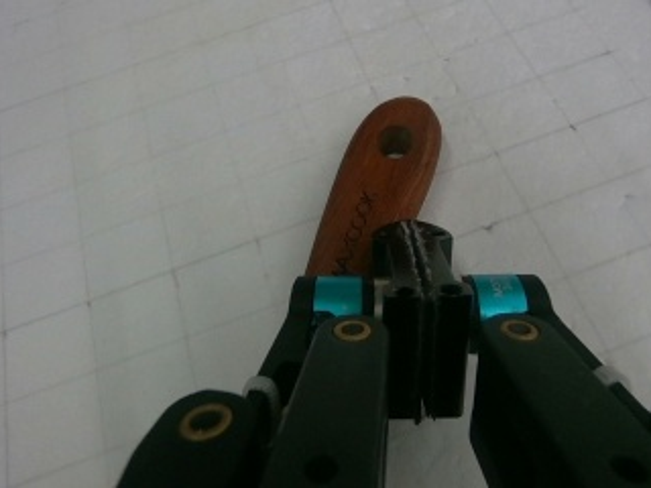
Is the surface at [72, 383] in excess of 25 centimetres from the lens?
nope
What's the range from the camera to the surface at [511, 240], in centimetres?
approx. 11.1 centimetres
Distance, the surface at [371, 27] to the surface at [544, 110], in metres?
approx. 0.063 metres
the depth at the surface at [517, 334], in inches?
approx. 2.5 inches
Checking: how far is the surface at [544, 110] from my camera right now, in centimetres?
approx. 12.3 centimetres
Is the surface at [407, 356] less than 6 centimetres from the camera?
nope
